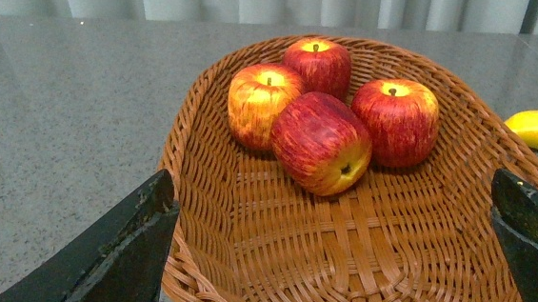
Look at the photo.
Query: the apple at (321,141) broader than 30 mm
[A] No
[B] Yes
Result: B
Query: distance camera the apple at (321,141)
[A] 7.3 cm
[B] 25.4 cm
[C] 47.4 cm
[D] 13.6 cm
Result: B
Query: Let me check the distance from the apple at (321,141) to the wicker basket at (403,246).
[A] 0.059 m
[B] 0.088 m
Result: B
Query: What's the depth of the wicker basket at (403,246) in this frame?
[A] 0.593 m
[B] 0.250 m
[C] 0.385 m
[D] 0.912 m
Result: B
